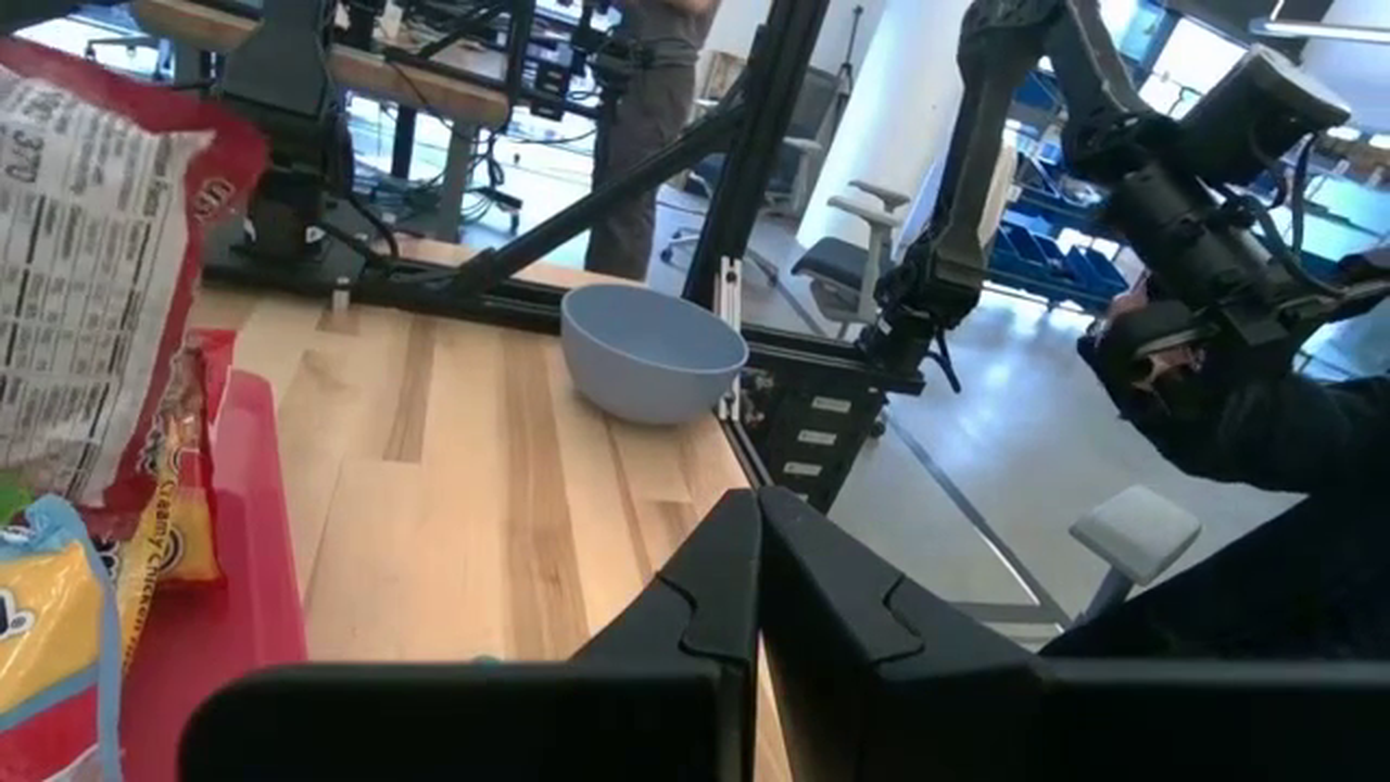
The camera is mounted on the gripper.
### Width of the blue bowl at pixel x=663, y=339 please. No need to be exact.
roughly 13 cm

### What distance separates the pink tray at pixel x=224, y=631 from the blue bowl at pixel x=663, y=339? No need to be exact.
roughly 39 cm

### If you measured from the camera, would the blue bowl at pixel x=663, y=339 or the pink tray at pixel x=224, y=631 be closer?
the pink tray

